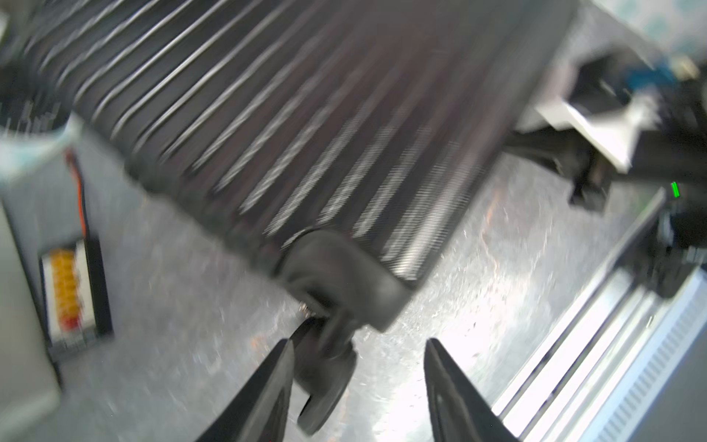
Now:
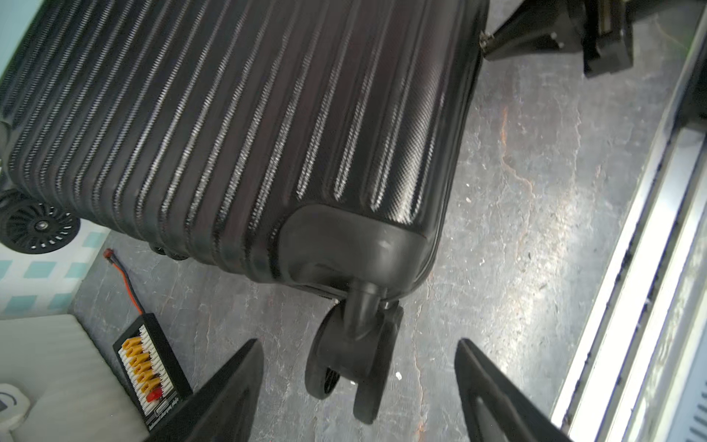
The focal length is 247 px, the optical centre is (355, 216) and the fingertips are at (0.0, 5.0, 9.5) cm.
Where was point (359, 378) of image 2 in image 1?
[316, 393]
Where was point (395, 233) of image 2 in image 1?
[393, 284]
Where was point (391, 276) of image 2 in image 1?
[377, 318]
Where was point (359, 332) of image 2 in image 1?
[332, 354]
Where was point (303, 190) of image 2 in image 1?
[328, 217]
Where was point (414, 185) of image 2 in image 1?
[421, 251]
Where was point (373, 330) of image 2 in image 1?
[342, 356]
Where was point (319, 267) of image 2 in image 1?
[316, 282]
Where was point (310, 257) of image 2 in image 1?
[314, 273]
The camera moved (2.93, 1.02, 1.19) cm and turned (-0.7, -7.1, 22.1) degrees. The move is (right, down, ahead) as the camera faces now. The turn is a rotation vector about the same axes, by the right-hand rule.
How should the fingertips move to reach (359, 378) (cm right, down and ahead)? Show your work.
In image 1: (316, 393)
Lens distortion: small, but non-square pixels can throw off triangulation
Depth ≈ 13.2 cm
Right of the camera ≈ 0.2 cm
Down from the camera ≈ 8.1 cm
Offset = (right, down, depth) − fingertips = (0.2, 8.1, 13.2) − (0.0, 5.0, 9.5) = (0.2, 3.1, 3.7) cm
Between the fingers? no
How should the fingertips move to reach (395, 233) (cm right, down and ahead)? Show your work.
In image 1: (393, 284)
Lens distortion: small
Corrected for the turn = (393, 284) rotated by (0.7, 7.1, -22.1) degrees = (447, 257)
Shift in x = 447 − 395 = 52 px
Pixels from centre = 447 − 355 = 92 px
Depth = (focal length × move right − pixels from centre × move ahead) / shift = (247 × 2.93 − 92 × 1.19) / 52 = (723.71 − 109.48) / 52 = 614.23 / 52 = 11.8 cm
Right of the camera = (x − centre x) × depth / focal length = (395 − 355) × 11.8 / 247 = 1.9 cm
Down from the camera = (y − centre y) × depth / focal length = (233 − 216) × 11.8 / 247 = 0.8 cm
Offset = (right, down, depth) − fingertips = (1.9, 0.8, 11.8) − (0.0, 5.0, 9.5) = (1.9, -4.2, 2.3) cm
Between the fingers? no
